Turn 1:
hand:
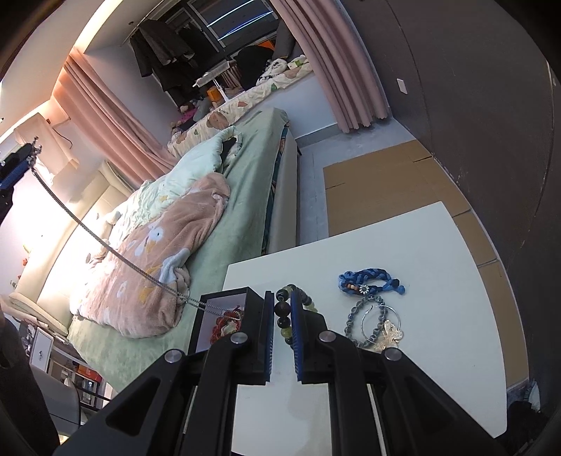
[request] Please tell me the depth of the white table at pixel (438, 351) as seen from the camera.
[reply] I'd estimate 176 millimetres.
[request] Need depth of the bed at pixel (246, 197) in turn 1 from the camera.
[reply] Around 685 millimetres.
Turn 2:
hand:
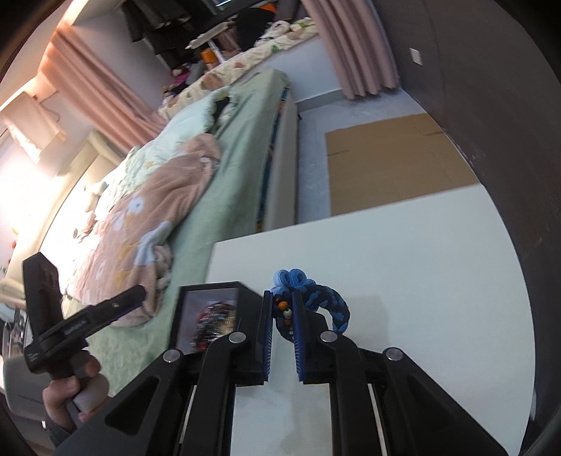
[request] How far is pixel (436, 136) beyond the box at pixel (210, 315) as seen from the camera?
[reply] Pixel (436, 136) is farther by 534 millimetres.
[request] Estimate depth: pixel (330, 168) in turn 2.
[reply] It's 1020 millimetres away.
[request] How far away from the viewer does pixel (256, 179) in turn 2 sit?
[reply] Looks like 591 millimetres.
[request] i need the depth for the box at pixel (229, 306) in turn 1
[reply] Close to 367 millimetres.
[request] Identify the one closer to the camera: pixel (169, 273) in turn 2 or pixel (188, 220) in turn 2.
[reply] The nearer one is pixel (169, 273) in turn 2.
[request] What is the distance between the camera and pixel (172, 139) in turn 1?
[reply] It's about 1820 millimetres away.
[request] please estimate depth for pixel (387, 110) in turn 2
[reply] Its depth is about 1069 millimetres.
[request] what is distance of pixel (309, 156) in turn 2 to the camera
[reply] Somewhere near 1148 millimetres.
